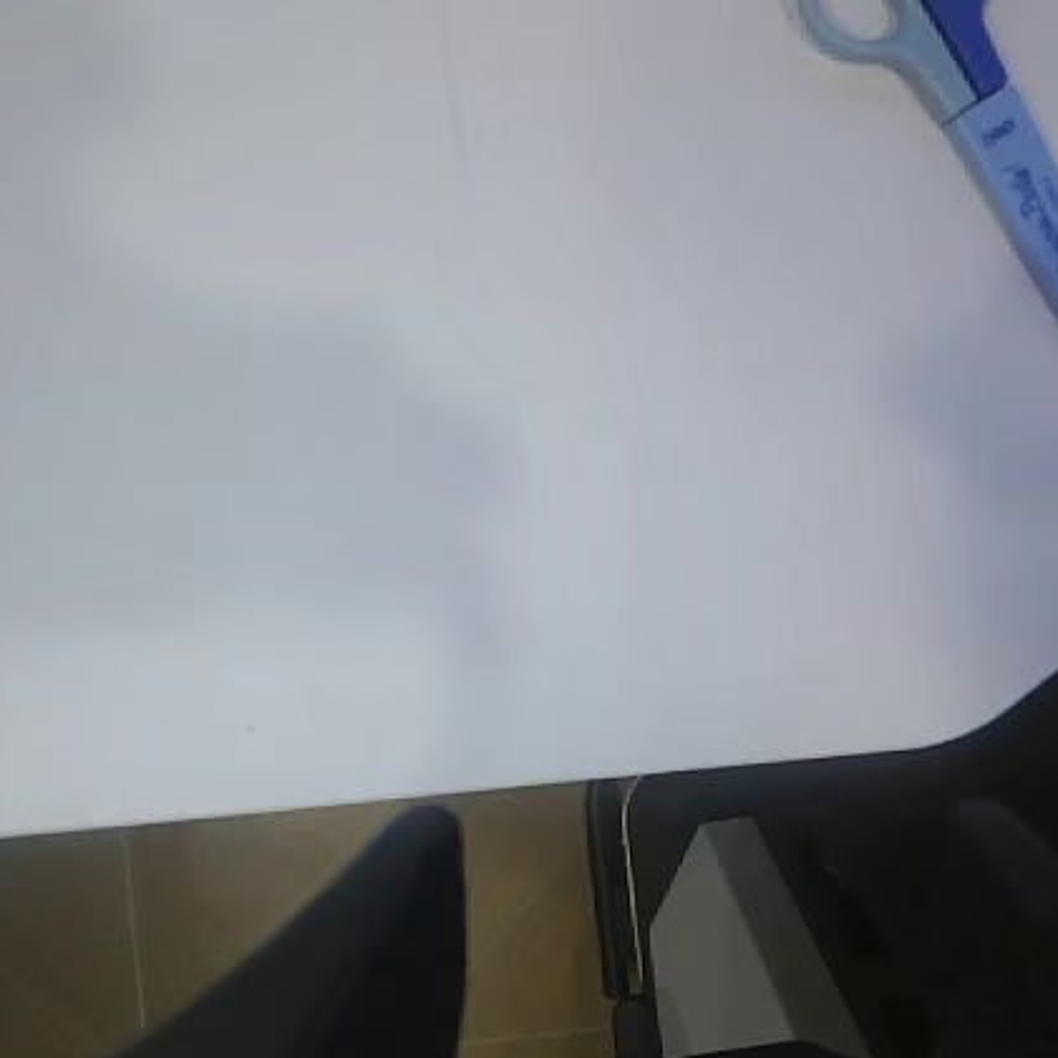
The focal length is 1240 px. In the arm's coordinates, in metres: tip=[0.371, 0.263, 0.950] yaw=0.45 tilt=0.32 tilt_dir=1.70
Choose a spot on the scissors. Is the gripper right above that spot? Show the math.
Scissors: at (938, 44)
Spot straight below the gripper: (614, 646)
Error right in the image: about 0.076 m
Error up in the image: about 0.144 m
Image right, in the arm's axes = (cos(yaw), sin(yaw)) = (cos(0.45), sin(0.45)) = (0.900, 0.435)
Image up, in the arm's axes = (-sin(yaw), cos(yaw)) = (-0.435, 0.900)
Move = error right * image right + error up * image up = 0.076 * (0.900, 0.435) + 0.144 * (-0.435, 0.900) = (0.006, 0.163) m
Target = tip + move = (0.371, 0.263) + (0.006, 0.163) = (0.377, 0.426) m
Length of the move = sqrt(0.006^2 + 0.163^2) = 0.163 m
Lined up (within 0.02 m)? 0.163 >= 0.02, so no
